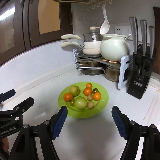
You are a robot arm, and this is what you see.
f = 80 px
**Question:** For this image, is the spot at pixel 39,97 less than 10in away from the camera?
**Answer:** No.

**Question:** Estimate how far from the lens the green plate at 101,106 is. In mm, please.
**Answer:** 268mm.

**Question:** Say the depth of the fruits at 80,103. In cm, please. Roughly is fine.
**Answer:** 27cm.

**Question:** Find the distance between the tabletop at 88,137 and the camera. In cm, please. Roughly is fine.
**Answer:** 19cm.

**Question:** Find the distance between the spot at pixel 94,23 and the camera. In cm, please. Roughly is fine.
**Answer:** 45cm.

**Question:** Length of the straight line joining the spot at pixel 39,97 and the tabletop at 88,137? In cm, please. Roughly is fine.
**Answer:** 33cm.

